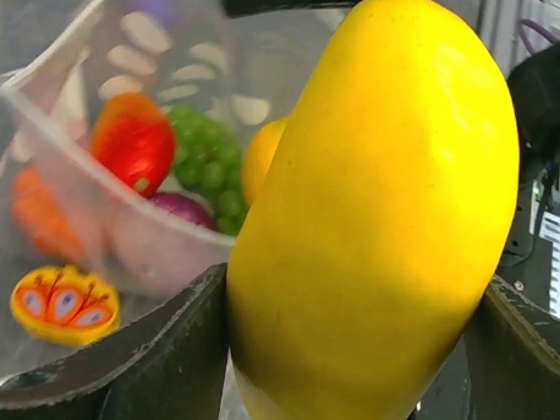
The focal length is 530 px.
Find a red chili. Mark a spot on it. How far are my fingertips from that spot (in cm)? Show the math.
Where the fingertips would meet: at (350, 274), depth ~ 14.9 cm
Red chili: at (132, 145), depth ~ 30.8 cm
Forward = object depth - fingertip depth = 30.8 - 14.9 = 15.9 cm
Right of the fingertips ~ -12.9 cm
Down from the fingertips ~ -5.5 cm
Straight-line distance = sqrt(forward**2 + right**2 + down**2) = sqrt(15.9**2 + (-12.9)**2 + (-5.5)**2) = 21.2 cm
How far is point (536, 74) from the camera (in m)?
0.435
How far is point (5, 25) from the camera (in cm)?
44.1
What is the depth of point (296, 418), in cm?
12.5
